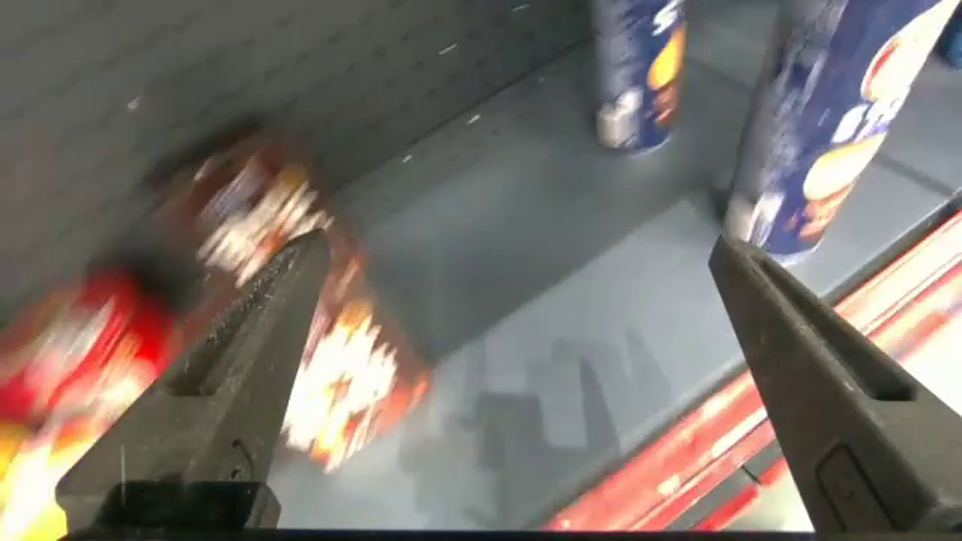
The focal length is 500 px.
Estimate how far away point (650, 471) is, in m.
0.305
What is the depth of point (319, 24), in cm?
32.3
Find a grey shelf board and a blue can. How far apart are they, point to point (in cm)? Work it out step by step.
Grey shelf board: pixel (538, 235), depth ≈ 40.9 cm
Blue can: pixel (853, 45), depth ≈ 22.3 cm
Gap across the image ≈ 13.9 cm
Depth gap = 40.9 - 22.3 = 18.6 cm
Straight-line distance = sqrt(gap across the image^2 + depth gap^2) = sqrt(13.9^2 + 18.6^2) = 23.2 cm
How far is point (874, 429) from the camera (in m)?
0.072
